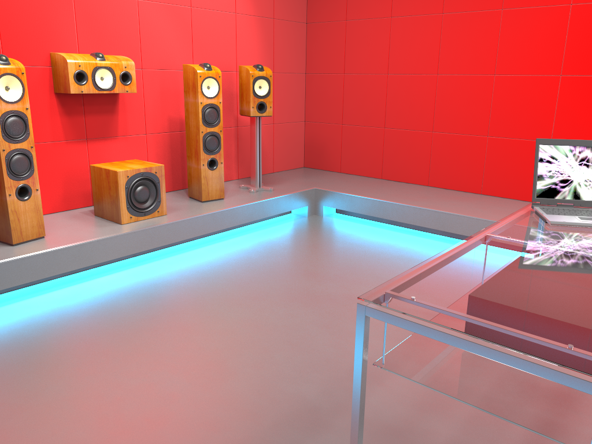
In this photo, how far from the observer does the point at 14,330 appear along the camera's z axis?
97.8 inches

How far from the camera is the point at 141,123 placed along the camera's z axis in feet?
13.3

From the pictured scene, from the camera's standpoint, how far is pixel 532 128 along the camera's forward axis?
13.4 ft

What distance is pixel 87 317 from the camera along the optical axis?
8.65 feet

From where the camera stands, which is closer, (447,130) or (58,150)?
(58,150)

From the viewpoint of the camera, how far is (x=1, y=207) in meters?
2.90

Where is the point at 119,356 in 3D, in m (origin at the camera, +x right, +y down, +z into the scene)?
(-0.78, 0.60, 2.27)

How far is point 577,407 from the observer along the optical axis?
46.2 inches

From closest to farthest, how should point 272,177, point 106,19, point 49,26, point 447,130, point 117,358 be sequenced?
1. point 117,358
2. point 49,26
3. point 106,19
4. point 447,130
5. point 272,177

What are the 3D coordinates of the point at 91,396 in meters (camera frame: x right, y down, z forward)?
(-0.79, 0.68, 1.99)

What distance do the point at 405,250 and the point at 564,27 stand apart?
6.67 ft

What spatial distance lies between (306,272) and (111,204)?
1376mm

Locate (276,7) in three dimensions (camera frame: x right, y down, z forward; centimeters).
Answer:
(-19, -206, 494)

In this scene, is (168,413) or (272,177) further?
(272,177)

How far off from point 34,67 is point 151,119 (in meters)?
0.95

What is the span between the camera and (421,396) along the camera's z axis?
2018 millimetres

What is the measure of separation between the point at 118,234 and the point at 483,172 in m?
3.02

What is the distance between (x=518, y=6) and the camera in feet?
13.1

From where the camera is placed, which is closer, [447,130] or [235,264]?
[235,264]

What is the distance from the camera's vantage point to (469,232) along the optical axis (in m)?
3.76

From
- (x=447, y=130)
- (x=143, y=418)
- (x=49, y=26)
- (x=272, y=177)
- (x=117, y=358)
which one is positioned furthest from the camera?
(x=272, y=177)

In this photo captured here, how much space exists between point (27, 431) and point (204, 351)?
0.76m

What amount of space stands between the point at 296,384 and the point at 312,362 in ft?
0.62
